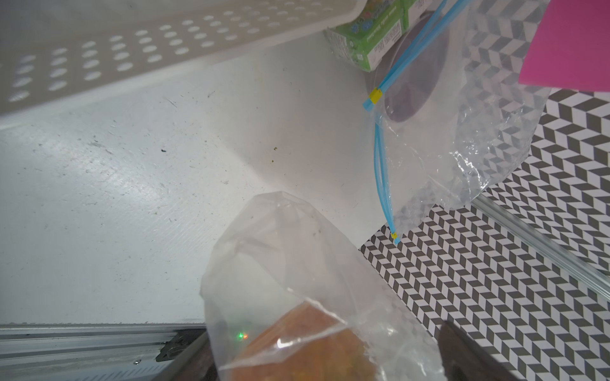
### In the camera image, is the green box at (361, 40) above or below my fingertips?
Above.

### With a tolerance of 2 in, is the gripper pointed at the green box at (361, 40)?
no

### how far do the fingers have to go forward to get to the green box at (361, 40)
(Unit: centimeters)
Approximately 17.0 cm.

